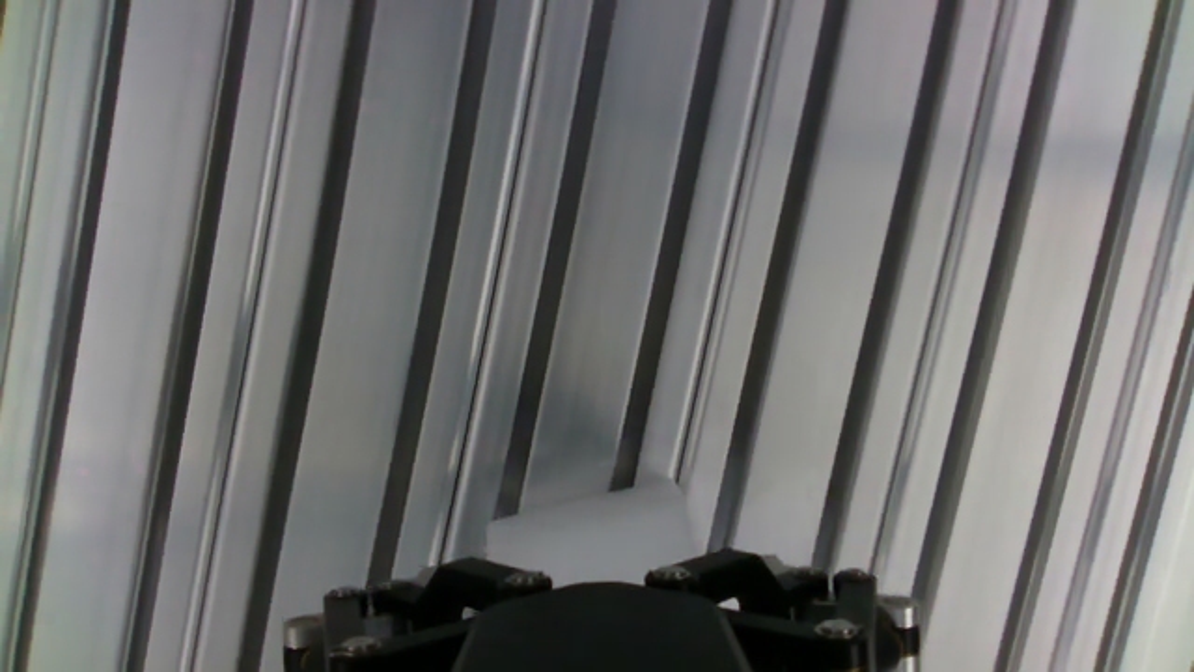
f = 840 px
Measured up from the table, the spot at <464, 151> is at 0 mm.
